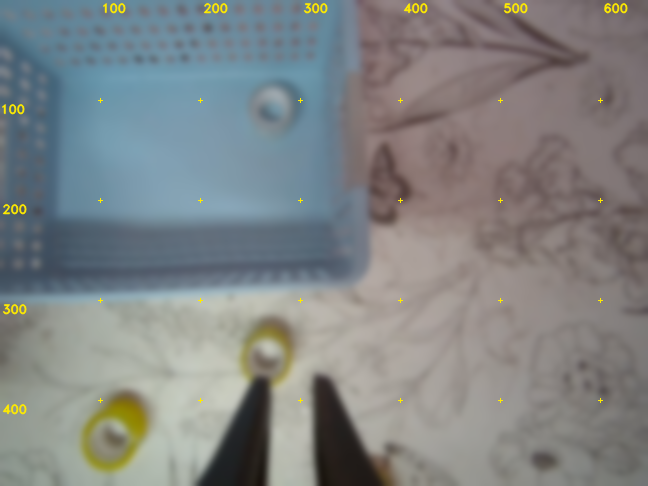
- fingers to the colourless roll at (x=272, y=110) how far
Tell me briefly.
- Approximately 253 mm.
